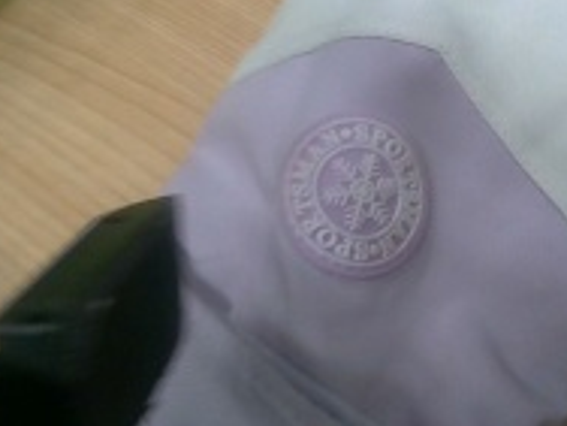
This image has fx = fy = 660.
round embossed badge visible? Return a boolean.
true
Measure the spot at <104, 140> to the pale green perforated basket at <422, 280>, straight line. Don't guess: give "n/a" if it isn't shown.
n/a
